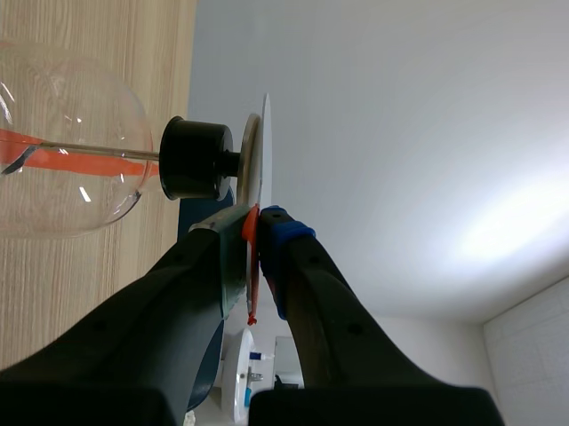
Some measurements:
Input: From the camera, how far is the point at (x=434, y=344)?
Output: 261.4 cm
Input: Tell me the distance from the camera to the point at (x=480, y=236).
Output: 168.5 cm
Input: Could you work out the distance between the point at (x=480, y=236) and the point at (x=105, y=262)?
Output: 174.9 cm
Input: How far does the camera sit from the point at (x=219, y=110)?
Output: 113.5 cm
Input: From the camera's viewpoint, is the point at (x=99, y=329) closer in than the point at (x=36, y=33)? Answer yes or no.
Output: Yes
